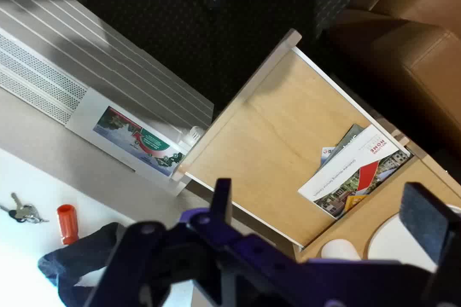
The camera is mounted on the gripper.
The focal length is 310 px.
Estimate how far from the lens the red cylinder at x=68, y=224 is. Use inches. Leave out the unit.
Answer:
23.3
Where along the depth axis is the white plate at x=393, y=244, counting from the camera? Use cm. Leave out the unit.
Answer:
76.6
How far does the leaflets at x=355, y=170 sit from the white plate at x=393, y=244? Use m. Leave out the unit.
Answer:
0.221
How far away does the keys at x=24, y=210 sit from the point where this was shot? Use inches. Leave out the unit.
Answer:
23.4
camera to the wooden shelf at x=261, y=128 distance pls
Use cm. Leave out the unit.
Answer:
65.5
